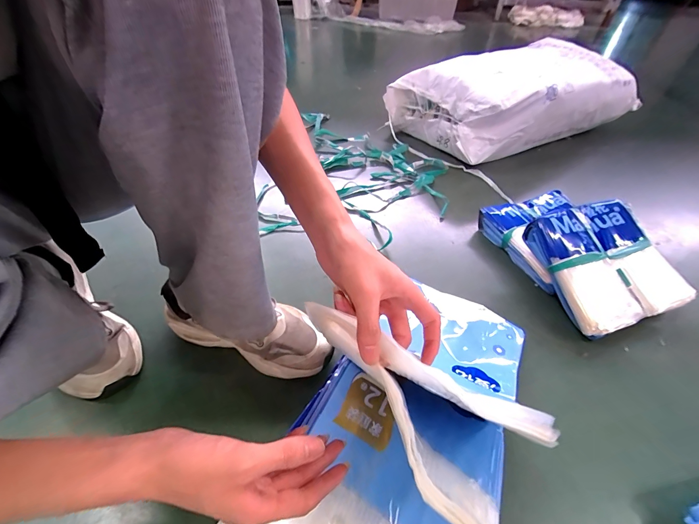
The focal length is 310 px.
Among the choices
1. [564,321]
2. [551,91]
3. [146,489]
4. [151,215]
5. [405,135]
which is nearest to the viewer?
[146,489]

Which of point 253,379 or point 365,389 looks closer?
point 365,389

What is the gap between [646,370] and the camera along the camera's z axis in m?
0.476

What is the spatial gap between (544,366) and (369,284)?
15.95 inches

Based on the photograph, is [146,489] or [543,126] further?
[543,126]

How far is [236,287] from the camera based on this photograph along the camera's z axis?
308mm

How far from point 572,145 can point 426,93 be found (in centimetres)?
51.7

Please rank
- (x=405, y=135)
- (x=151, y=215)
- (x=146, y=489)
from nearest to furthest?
1. (x=146, y=489)
2. (x=151, y=215)
3. (x=405, y=135)

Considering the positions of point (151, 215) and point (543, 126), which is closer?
point (151, 215)

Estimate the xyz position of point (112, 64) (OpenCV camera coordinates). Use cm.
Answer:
(-12.8, -10.7, 16.9)

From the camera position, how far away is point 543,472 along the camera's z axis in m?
0.402

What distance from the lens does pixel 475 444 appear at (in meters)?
0.323

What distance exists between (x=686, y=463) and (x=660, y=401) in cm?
8.1

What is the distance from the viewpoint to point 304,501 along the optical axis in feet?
0.807

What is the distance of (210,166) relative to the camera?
22.1 cm

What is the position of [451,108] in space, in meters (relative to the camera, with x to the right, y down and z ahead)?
(0.281, -0.421, 0.853)

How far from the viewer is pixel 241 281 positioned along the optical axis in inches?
11.93

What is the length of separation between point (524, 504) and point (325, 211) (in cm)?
44.7

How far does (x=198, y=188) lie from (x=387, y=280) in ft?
0.579

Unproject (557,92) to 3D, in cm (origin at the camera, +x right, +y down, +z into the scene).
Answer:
(52.9, -43.1, 78.4)

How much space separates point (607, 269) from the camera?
0.536 m

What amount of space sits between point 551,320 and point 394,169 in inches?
21.65

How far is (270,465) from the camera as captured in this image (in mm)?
221
